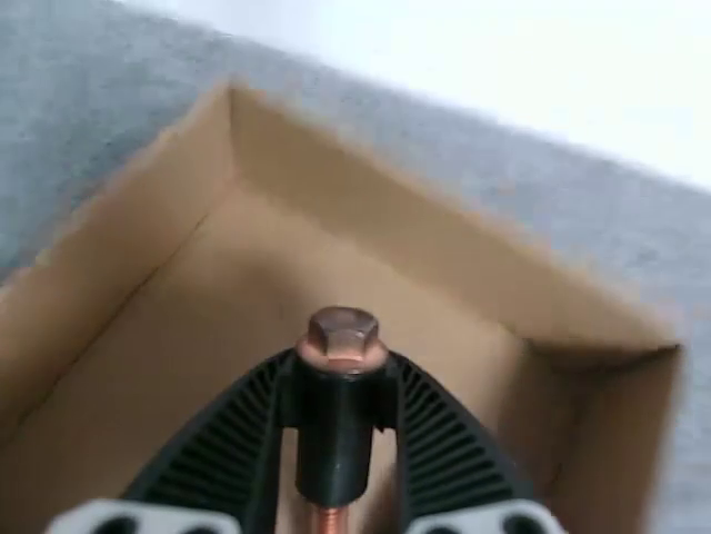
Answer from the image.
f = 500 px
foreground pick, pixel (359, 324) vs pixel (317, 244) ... pixel (359, 324)
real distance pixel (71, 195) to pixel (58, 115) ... 4 cm
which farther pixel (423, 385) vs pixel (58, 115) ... pixel (58, 115)
